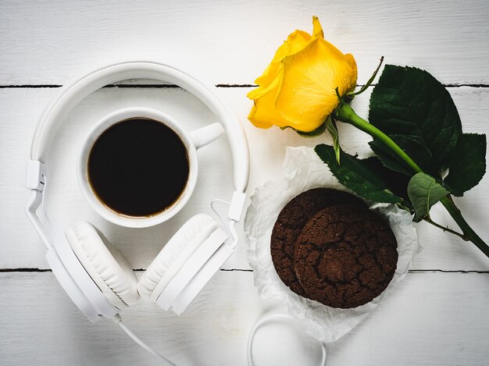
**Would the white coffee cup near (167, 121) make it through a 6 cm-wide passage?**
no

**How wide does the white parchment paper measure?**
12 cm

**How far off is the white parchment paper from whoever took this picture?**
47 cm

**Estimate the white headphone's real width, not how big it looks in the image.**
17 cm

**Quick question, how long is the headphone ear cup near (175, 255)?**
7 cm

**Guess the length of the chocolate cookie near (295, 226).**
7 cm

